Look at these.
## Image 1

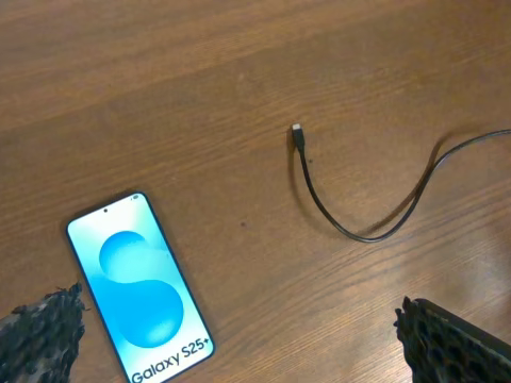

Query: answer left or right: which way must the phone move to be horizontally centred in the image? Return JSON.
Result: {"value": "right"}
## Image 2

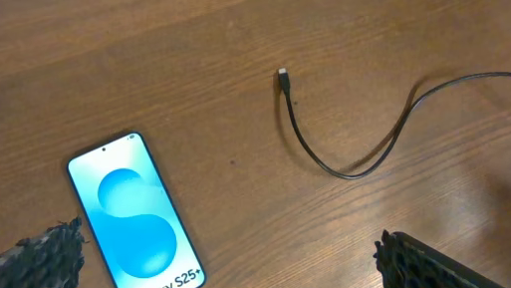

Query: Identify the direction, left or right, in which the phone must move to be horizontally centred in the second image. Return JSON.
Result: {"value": "right"}
